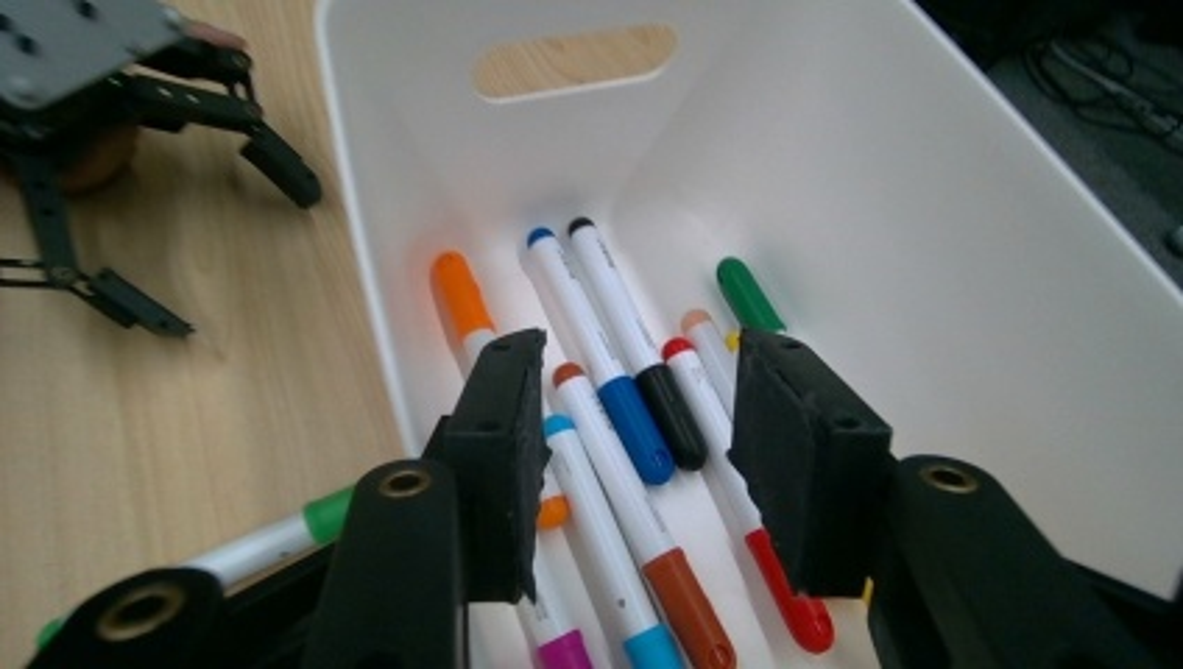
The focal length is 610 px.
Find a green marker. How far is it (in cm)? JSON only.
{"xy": [749, 305], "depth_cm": 28.4}
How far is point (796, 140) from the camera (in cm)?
25.3
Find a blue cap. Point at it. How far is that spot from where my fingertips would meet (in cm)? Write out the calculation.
Where the fingertips would meet: at (638, 370), depth ≈ 11.2 cm
Blue cap: at (629, 416), depth ≈ 25.2 cm
Ahead = object depth - fingertip depth = 25.2 - 11.2 = 14.0 cm
Right of the fingertips ≈ 0.7 cm
Down from the fingertips ≈ 2.8 cm
Distance = sqrt(ahead^2 + right^2 + down^2) = sqrt(14.0^2 + 0.7^2 + 2.8^2) = 14.3 cm
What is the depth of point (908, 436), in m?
0.244
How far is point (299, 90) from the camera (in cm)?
34.6
